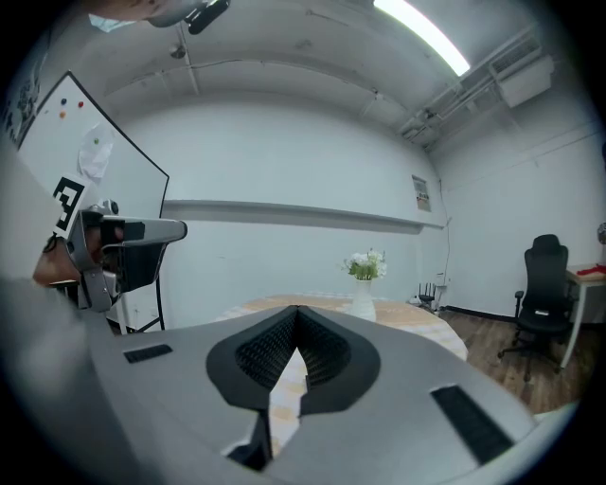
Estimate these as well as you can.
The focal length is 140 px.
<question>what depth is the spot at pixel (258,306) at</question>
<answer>Estimated at 28.6 in.</answer>
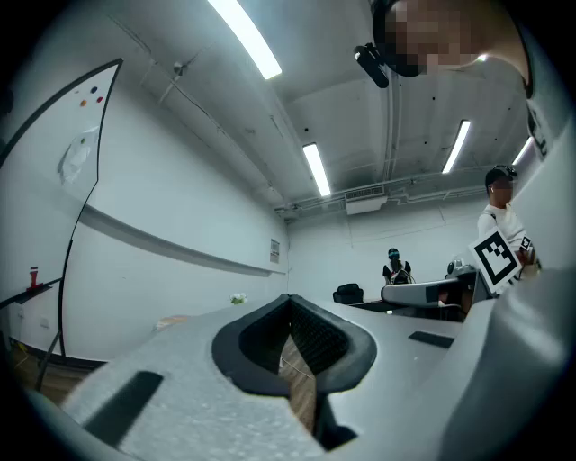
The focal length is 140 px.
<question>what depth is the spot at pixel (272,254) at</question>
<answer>Estimated at 123.5 in.</answer>
